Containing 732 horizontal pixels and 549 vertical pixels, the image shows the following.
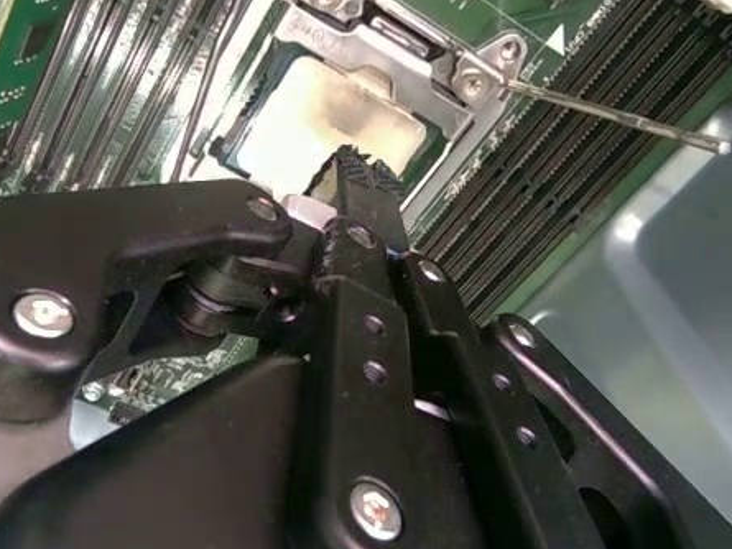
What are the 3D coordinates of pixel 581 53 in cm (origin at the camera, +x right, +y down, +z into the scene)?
(5.8, -6.0, 17.9)

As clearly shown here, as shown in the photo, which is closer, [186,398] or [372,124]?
[186,398]

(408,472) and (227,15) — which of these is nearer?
(408,472)

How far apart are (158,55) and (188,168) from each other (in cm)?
3.4

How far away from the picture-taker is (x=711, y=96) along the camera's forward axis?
0.618 feet

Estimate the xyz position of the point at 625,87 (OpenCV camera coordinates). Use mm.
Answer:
(72, -52, 185)

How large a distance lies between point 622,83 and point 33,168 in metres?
0.17

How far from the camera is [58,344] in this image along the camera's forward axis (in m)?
0.07

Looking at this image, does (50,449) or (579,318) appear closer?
(50,449)

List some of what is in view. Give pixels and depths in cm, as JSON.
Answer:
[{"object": "thin locking lever rod", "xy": [607, 110], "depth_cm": 18.9}]

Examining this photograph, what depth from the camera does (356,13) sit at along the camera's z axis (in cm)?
16.6

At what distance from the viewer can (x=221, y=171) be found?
0.609 ft

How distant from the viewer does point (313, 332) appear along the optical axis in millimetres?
92

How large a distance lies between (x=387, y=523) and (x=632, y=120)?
0.533 ft

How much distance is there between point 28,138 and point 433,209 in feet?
0.40

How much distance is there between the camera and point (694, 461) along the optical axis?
0.521ft

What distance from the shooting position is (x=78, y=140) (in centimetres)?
17.8

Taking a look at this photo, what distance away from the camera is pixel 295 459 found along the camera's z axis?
7.1 cm
